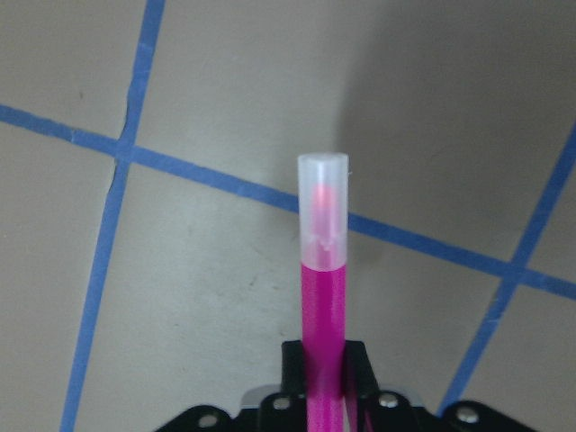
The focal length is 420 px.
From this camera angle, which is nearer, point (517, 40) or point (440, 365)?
point (517, 40)

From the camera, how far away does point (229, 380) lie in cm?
27.4

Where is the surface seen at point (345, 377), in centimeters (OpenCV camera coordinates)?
(2.0, 5.7, 15.0)

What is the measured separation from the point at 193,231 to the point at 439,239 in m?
0.14

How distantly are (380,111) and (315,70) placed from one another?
0.04 metres

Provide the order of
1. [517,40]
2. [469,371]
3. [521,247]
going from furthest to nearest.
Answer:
[469,371] → [521,247] → [517,40]

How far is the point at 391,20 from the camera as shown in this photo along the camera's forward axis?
0.705ft

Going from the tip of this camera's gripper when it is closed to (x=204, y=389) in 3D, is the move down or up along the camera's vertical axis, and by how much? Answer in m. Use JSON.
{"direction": "down", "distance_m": 0.057}

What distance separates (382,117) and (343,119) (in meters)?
0.02

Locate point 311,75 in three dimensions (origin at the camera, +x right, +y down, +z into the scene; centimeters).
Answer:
(1.2, -7.7, 22.4)

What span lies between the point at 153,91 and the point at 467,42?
169 millimetres

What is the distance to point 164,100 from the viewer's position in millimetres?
232

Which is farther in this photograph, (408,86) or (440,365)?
(440,365)

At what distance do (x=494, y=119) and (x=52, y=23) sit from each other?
244mm

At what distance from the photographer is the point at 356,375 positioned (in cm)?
13.3

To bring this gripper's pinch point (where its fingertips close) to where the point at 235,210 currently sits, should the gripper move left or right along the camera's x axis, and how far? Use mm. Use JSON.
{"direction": "left", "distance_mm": 45}

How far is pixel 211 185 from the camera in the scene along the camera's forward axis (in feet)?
0.80

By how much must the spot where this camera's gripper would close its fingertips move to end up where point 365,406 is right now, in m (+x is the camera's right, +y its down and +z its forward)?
(0.008, -0.006, -0.047)

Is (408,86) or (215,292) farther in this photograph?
(215,292)

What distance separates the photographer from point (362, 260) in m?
0.25

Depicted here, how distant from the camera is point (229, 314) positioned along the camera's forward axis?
10.33 inches

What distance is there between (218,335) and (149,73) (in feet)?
0.53

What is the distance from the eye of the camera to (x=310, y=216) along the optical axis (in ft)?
0.48

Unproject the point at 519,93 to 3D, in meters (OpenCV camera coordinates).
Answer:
(0.121, -0.066, 0.220)

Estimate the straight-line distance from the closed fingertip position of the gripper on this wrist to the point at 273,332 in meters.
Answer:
0.11

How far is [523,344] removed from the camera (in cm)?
25.7

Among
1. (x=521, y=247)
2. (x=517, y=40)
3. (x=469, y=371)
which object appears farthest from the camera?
(x=469, y=371)
